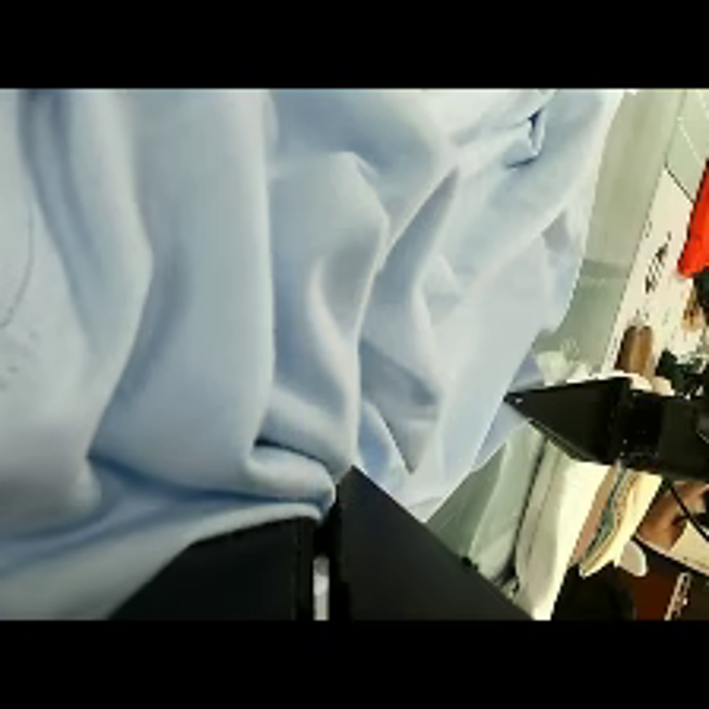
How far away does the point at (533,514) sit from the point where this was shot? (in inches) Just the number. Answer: 31.1
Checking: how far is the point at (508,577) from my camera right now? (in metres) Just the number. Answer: 0.786
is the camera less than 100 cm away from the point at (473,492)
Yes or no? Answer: yes
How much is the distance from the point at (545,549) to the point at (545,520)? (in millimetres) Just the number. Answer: 29
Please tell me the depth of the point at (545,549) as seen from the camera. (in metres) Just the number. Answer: 0.790
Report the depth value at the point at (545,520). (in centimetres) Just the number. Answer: 79.2
